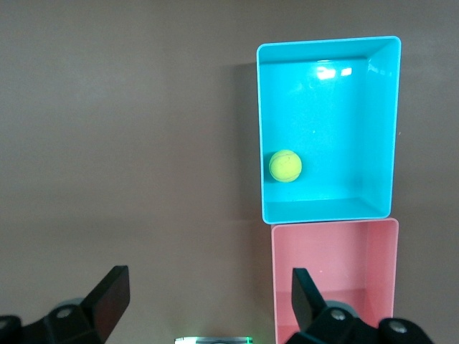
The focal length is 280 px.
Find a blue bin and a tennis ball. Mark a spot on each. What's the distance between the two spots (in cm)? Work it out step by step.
Blue bin: pixel (337, 108), depth ≈ 57.9 cm
Tennis ball: pixel (285, 165), depth ≈ 54.4 cm
Difference in the image plane ≈ 16.8 cm
Depth difference = 57.9 - 54.4 = 3.5 cm
Total distance = √(difference in the image plane² + depth difference²) = √(16.8² + 3.5²) = 17.2 cm
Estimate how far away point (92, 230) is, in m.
0.643
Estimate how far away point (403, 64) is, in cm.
56.0
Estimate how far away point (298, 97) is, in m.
0.577
